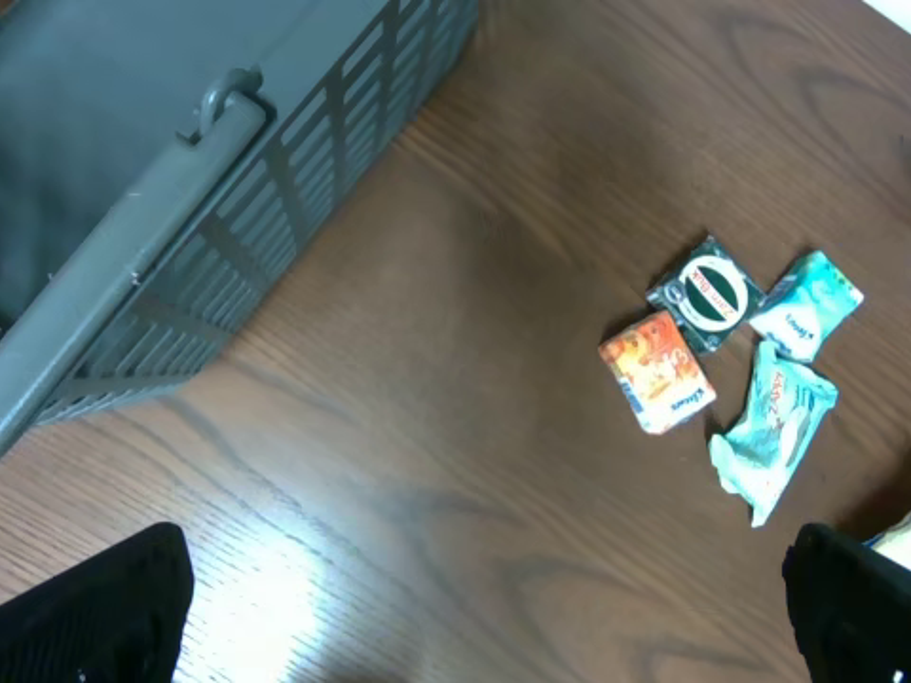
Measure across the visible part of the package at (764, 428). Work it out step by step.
Actual size ≈ 10.7 cm
Edges: (729, 490), (801, 366)
Size in the image = √((801 − 729)² + (490 − 366)²) = 143 px
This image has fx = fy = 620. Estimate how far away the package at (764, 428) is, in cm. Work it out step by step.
Depth = focal length × actual size ÷ size in the image = 620 × 10.7 ÷ 143 = 46.4 cm
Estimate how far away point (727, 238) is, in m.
0.485
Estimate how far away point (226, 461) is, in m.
0.410
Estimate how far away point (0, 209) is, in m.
0.380
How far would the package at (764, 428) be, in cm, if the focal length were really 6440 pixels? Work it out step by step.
Depth = focal length × actual size ÷ size in the image = 6440 × 10.7 ÷ 143 = 481.9 cm
